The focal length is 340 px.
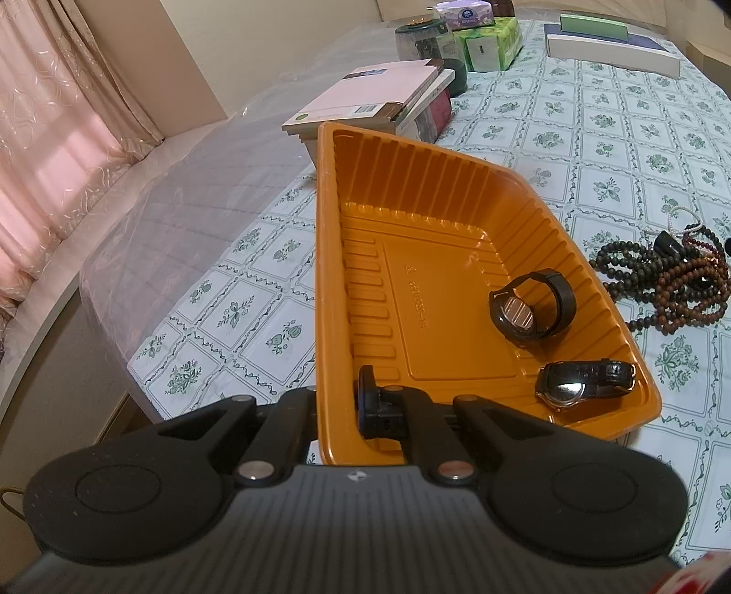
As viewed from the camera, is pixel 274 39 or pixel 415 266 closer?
pixel 415 266

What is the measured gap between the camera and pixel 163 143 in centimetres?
136.2

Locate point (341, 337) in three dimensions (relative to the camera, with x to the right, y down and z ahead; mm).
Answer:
(-6, 18, 129)

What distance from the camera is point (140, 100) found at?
1263 millimetres

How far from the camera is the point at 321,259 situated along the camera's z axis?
15.4 centimetres

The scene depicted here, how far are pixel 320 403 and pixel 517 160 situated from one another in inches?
16.22

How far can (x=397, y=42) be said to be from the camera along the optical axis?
51.7 centimetres

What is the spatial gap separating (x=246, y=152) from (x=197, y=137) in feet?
1.946

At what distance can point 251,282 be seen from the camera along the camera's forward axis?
1.310 feet

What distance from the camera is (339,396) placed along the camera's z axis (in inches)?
4.42

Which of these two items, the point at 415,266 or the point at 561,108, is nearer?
the point at 415,266

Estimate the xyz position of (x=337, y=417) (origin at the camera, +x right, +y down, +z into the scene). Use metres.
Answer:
(-0.007, 0.042, 0.107)

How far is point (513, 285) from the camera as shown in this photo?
0.810ft

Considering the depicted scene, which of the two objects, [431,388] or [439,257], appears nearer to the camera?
[431,388]

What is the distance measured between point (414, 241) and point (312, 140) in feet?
0.856

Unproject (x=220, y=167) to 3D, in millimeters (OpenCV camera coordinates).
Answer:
(-320, -287, 712)

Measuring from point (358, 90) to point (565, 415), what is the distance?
473 millimetres

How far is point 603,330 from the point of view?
189mm

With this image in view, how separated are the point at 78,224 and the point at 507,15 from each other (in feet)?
6.355

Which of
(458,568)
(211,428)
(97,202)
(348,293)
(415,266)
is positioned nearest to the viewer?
(458,568)

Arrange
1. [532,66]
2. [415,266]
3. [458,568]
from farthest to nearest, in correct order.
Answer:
[532,66], [415,266], [458,568]

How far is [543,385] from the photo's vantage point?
0.191m

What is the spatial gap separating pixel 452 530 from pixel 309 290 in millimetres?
324
